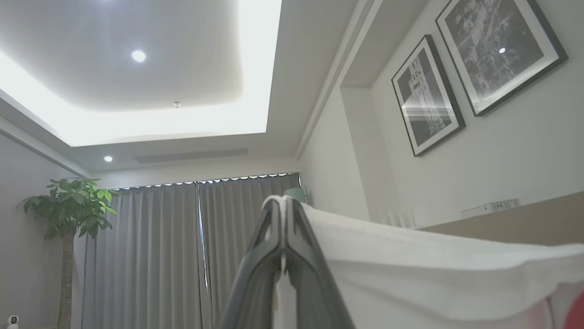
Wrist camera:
Prompt: Estimate depth: point x=184, y=101. (in m)
Response: about 2.67 metres

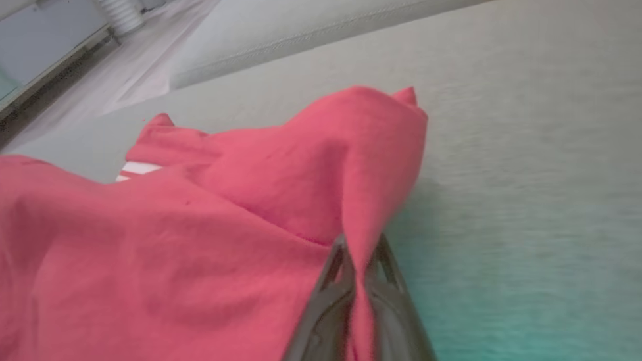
Prompt: Estimate depth: point x=264, y=95. (in m)
Response: about 0.26 metres

